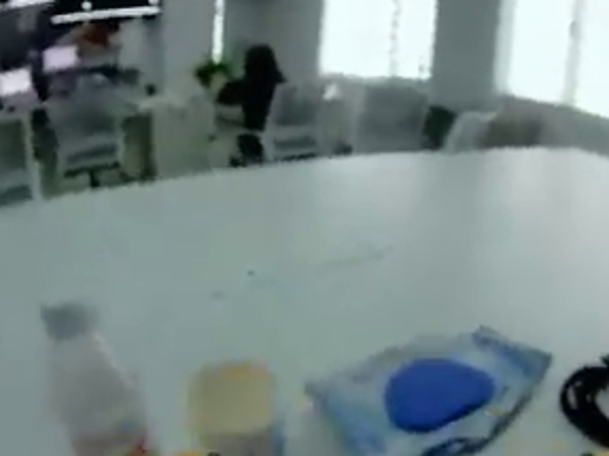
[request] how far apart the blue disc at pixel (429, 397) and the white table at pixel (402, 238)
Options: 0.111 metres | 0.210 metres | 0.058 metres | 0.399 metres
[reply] 0.399 metres
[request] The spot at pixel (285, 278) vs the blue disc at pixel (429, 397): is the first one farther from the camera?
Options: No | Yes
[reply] Yes
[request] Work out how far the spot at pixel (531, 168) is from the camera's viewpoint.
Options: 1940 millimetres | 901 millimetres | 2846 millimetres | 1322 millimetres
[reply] 1322 millimetres
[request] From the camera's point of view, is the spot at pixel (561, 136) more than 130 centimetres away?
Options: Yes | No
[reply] Yes
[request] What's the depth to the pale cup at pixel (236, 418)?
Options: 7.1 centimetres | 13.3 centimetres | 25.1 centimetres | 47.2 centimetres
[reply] 25.1 centimetres
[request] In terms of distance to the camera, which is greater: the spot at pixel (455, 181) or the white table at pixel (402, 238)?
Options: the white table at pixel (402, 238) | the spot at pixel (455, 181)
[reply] the spot at pixel (455, 181)
